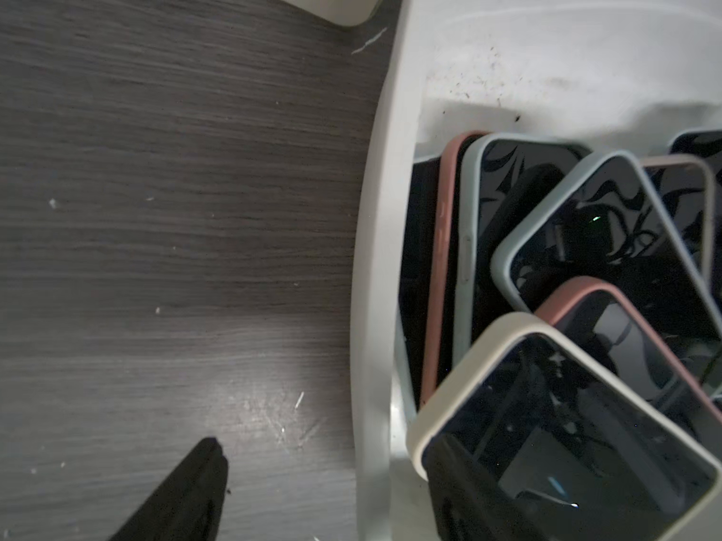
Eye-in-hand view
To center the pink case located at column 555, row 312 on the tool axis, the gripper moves 8.5 centimetres to the right and 2.5 centimetres up.
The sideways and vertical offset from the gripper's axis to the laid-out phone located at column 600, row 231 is 11.4 centimetres to the right and 4.4 centimetres up.
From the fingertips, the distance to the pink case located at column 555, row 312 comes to 9.5 centimetres.
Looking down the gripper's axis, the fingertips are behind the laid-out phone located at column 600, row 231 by 6.2 centimetres.
